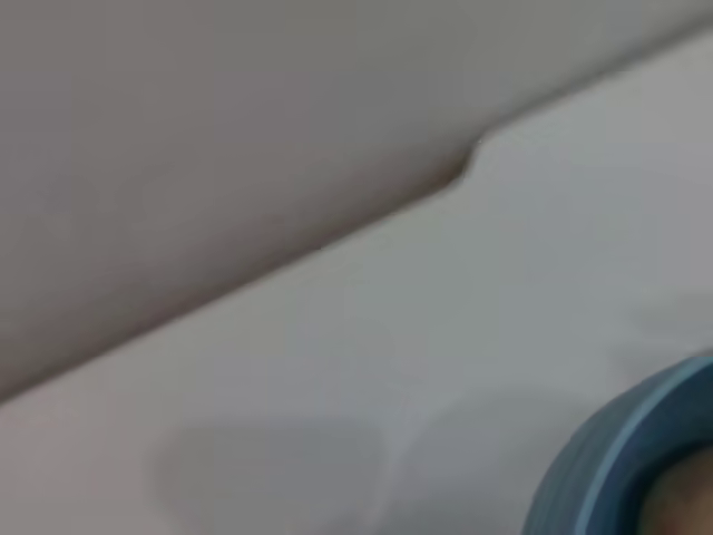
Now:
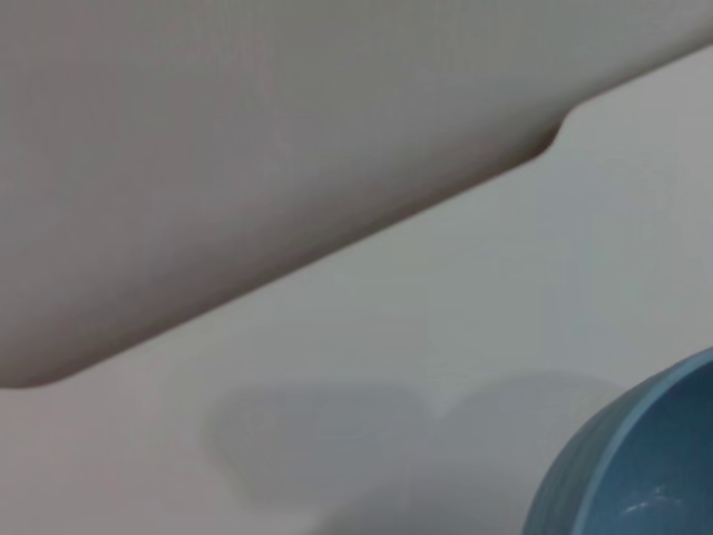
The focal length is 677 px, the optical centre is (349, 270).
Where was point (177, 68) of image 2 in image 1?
[64, 80]
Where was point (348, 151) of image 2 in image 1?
[257, 165]
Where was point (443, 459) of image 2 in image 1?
[350, 477]
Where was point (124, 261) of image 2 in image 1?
[18, 280]
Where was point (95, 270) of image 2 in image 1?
out of view
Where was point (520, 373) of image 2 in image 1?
[429, 388]
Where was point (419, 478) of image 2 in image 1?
[325, 498]
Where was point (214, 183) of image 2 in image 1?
[113, 198]
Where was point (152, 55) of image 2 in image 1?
[35, 66]
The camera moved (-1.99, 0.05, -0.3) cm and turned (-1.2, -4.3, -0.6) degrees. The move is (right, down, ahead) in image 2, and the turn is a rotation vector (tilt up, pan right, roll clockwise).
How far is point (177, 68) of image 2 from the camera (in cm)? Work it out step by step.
In image 1: (64, 80)
Lens distortion: small
Corrected for the turn = (64, 80) rotated by (1.2, 4.3, 0.6) degrees = (123, 68)
Shift in x = 123 - 177 = -54 px
Pixels from centre = 123 - 349 = -226 px
Depth = (focal length · move right - pixels from centre · move ahead) / shift = (677 · (-1.99) - (-226) · (-0.3)) / (-54) = (-1347.23 - 67.8) / (-54) = -1415.03 / (-54) = 26.2 cm
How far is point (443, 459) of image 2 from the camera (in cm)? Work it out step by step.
In image 1: (350, 477)
Lens distortion: small
Corrected for the turn = (350, 477) rotated by (1.2, 4.3, 0.6) degrees = (399, 462)
Shift in x = 399 - 443 = -44 px
Pixels from centre = 399 - 349 = 50 px
Depth = (focal length · move right - pixels from centre · move ahead) / shift = (677 · (-1.99) - 50 · (-0.3)) / (-44) = (-1347.23 - (-15)) / (-44) = -1332.23 / (-44) = 30.3 cm
